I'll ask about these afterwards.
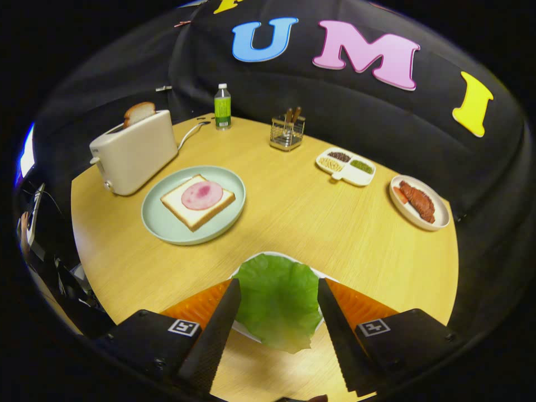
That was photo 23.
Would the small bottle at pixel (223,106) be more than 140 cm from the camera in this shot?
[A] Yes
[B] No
B
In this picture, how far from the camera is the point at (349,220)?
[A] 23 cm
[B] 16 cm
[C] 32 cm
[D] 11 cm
C
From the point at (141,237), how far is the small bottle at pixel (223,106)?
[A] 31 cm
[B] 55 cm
B
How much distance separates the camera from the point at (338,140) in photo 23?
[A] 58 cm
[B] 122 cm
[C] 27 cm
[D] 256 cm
A
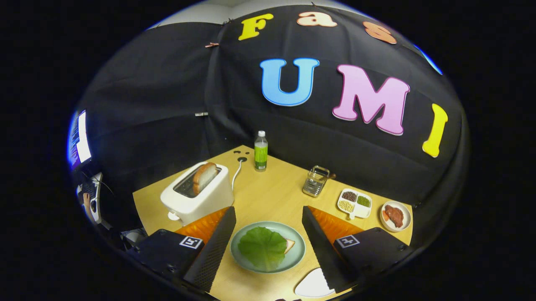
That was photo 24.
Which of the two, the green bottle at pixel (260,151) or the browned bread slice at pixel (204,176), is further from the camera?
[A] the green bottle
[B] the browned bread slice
A
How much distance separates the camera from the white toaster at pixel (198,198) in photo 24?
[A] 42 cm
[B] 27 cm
B
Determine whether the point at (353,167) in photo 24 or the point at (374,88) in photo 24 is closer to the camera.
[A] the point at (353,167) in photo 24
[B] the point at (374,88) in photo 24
B
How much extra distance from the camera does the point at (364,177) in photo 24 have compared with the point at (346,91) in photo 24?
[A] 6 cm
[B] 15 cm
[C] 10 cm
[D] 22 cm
C
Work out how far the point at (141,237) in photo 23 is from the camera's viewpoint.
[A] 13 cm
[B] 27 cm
B
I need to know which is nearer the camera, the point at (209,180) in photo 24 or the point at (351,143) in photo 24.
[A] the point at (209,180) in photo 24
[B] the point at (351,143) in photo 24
A
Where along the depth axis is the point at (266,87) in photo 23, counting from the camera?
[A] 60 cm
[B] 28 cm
A
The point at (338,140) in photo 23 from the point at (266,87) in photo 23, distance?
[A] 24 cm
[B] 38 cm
B
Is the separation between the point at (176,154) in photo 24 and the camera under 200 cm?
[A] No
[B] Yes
B
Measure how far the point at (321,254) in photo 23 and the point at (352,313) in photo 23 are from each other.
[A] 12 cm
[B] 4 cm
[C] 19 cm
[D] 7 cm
C
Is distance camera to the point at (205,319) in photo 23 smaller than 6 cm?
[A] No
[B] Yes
A
